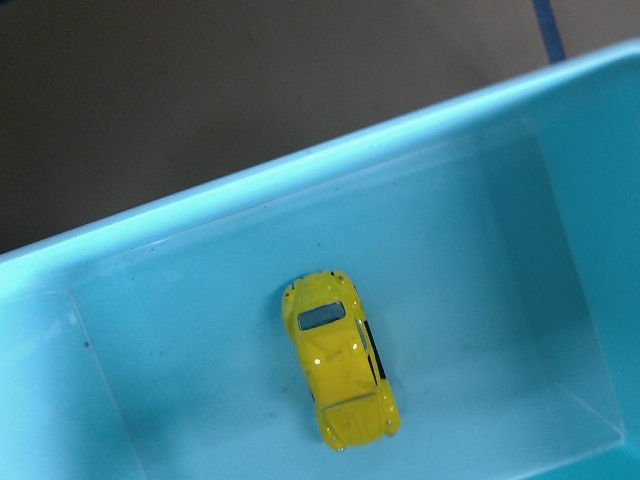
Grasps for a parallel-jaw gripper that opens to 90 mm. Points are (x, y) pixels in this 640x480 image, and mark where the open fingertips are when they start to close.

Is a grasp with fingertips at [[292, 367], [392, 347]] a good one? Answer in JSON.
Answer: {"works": true}

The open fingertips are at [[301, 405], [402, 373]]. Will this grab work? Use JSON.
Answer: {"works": true}

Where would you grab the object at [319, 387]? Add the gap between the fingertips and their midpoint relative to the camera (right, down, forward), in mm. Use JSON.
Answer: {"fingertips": [[289, 366], [390, 332]], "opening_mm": 66, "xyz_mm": [12, 69, 288]}

